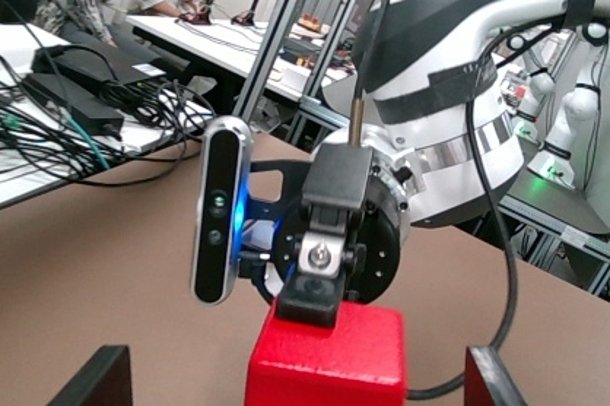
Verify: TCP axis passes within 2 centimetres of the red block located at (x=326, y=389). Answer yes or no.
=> no
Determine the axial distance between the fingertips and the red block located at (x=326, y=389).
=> 64 millimetres
